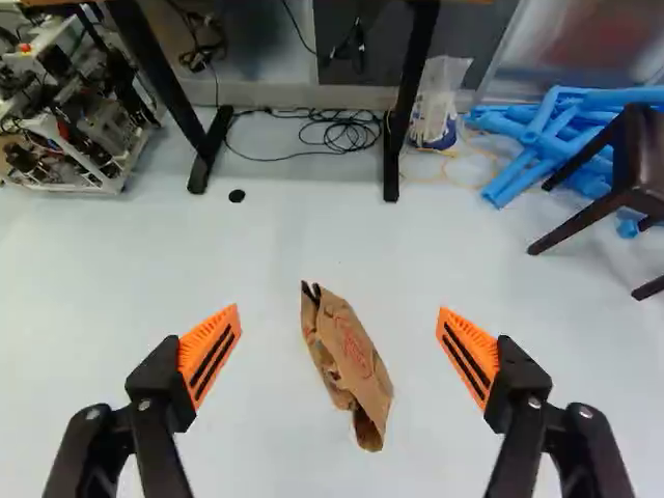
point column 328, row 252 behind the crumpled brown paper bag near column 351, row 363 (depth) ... 15.8 inches.
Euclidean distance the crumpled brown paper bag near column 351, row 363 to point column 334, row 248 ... 19.9 inches.
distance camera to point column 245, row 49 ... 43.9 inches.
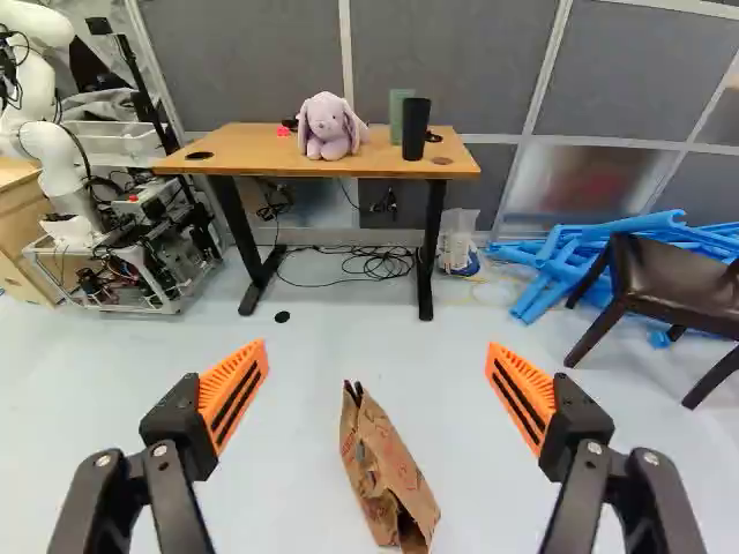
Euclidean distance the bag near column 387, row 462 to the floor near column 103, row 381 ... 45.8 inches.
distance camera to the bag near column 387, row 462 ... 25.0 inches.
